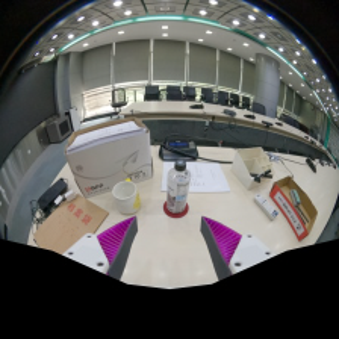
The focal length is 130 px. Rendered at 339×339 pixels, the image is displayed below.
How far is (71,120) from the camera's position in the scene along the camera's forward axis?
114.05 inches

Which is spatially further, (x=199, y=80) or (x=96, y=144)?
(x=199, y=80)

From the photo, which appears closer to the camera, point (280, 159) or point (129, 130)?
point (129, 130)

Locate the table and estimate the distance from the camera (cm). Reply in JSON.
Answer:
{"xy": [167, 242], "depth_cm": 35.3}

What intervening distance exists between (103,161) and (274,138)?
2.813 metres

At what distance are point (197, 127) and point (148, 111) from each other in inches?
32.11

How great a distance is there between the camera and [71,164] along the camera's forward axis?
35.4 centimetres

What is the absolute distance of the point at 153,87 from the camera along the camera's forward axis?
12.584ft

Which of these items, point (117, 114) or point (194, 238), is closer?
point (194, 238)

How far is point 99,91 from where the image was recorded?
3677mm

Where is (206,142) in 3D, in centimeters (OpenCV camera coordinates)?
(60.7, -43.2, 213.6)

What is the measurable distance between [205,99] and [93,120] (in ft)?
13.598

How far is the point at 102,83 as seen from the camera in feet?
11.611

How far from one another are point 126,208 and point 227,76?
20.537ft

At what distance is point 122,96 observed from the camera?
383.4 centimetres

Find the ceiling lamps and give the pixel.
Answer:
[144,19]

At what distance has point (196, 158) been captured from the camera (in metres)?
0.698

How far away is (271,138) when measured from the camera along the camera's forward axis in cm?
192.4

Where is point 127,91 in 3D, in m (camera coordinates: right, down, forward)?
(-1.537, -2.795, 4.018)
